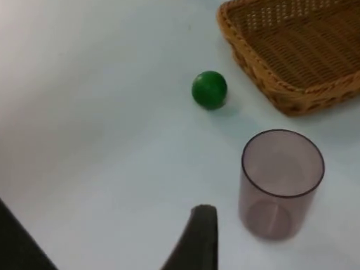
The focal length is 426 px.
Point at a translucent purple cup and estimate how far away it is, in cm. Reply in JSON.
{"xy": [281, 181], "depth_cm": 41.3}
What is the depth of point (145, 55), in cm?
59.2
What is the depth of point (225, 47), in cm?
60.5
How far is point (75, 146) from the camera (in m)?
0.489
